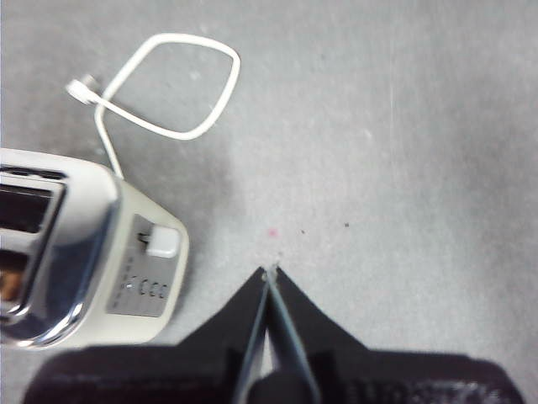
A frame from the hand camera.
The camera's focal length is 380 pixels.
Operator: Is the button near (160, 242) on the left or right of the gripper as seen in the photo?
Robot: left
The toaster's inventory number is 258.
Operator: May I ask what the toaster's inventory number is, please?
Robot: The toaster's inventory number is 258.
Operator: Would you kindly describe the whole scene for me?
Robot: A cream and silver toaster sits at the left of a mottled grey surface, with its white cord looped behind it. Something brown is visible in one of its slots. The dark gripper reaches in from the bottom edge, and most of the surface to the right is bare.
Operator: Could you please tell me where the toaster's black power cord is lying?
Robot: The cord is actually white, lying behind the toaster.
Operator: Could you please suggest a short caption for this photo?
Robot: Toaster with looped cord on grey surface
